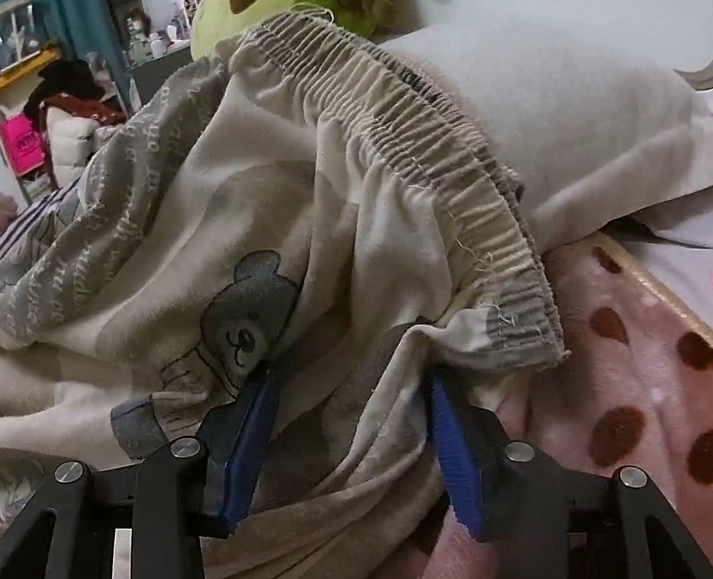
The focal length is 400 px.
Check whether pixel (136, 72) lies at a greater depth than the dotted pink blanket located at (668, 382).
Yes.
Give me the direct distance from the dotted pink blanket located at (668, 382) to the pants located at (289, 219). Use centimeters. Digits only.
13.7
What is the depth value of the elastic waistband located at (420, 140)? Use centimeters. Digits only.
10.5
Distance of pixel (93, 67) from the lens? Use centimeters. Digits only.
187.4
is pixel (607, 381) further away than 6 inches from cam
No.
